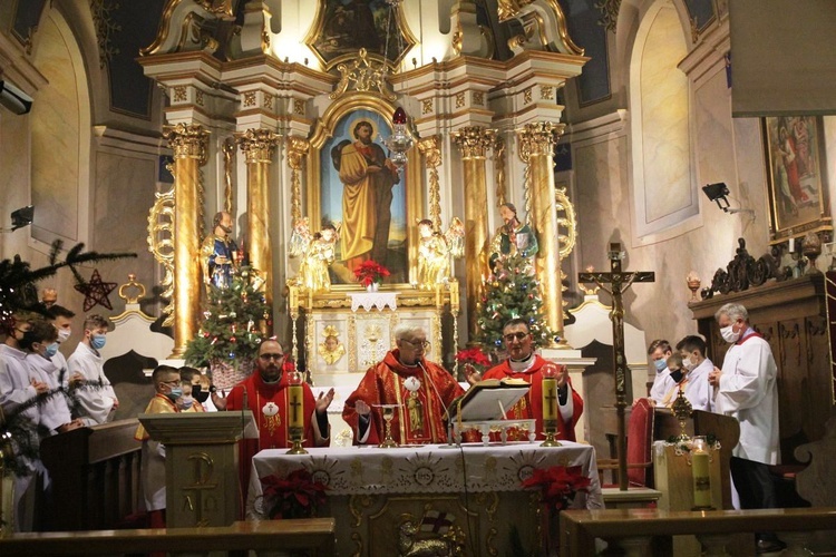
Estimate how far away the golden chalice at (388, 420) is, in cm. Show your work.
Endpoints: (388, 404), (388, 448)
Physical span ≈ 26.8 cm
Span in the image = 448 − 404 = 44 px
Focal length ≈ 950 px
Depth = focal length × physical span / span in the image = 950 × 26.8 / 44 = 578.6 cm
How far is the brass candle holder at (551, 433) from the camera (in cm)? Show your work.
Endpoints: (550, 419), (550, 447)
Physical span ≈ 16.0 cm
Span in the image = 447 − 419 = 28 px
Depth = focal length × physical span / span in the image = 950 × 16.0 / 28 = 542.9 cm
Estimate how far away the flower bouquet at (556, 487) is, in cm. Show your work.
Endpoints: (522, 486), (589, 486)
Physical span ≈ 36.3 cm
Span in the image = 589 − 522 = 67 px
Depth = focal length × physical span / span in the image = 950 × 36.3 / 67 = 514.7 cm
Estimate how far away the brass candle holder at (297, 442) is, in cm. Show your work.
Endpoints: (297, 427), (297, 454)
Physical span ≈ 15.5 cm
Span in the image = 454 − 427 = 27 px
Depth = focal length × physical span / span in the image = 950 × 15.5 / 27 = 545.4 cm
